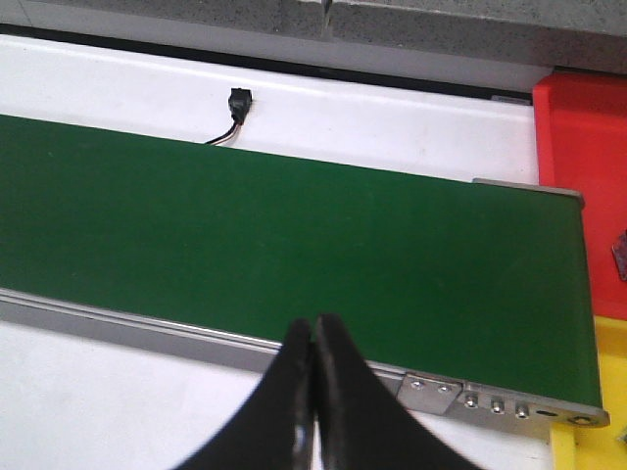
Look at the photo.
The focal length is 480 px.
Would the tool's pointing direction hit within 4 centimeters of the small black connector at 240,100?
nope

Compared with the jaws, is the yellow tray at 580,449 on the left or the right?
right

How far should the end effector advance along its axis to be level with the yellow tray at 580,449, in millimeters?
approx. 149 millimeters

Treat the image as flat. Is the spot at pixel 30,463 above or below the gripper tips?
below

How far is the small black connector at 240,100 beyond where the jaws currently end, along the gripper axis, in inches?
approx. 16.1 inches

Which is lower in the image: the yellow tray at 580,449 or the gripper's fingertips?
the yellow tray at 580,449

